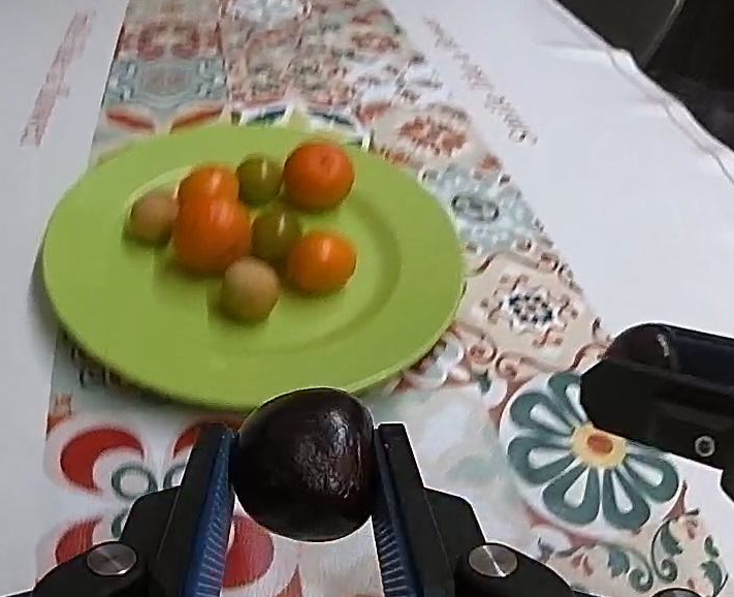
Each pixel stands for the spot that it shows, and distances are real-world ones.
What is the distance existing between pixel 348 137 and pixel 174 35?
0.236 meters

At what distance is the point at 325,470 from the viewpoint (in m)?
0.106

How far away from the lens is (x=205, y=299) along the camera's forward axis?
1.004 feet

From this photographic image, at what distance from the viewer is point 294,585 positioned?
21.8 cm

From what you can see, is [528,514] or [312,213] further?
[312,213]

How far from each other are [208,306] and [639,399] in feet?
0.706

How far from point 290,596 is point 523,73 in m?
0.546

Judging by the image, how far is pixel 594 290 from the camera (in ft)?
1.209

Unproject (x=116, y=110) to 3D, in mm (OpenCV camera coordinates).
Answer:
(-186, -141, 434)

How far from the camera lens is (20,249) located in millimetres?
316

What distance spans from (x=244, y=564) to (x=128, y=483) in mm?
57

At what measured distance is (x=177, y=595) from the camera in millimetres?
74

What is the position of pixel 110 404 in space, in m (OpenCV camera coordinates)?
(-0.111, 0.047, 0.259)

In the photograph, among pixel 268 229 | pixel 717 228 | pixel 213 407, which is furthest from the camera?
pixel 717 228

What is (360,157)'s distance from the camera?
394 millimetres

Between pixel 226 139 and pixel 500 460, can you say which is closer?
pixel 500 460

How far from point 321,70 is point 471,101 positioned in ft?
0.434

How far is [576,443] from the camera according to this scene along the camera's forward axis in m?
0.285

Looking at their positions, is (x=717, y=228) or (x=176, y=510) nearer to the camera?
(x=176, y=510)

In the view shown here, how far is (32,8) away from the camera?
0.579m

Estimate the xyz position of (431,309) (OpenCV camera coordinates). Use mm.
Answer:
(31, 5, 307)

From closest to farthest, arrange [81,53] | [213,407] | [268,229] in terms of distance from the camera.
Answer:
[213,407] → [268,229] → [81,53]

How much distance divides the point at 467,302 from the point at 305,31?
0.382 m
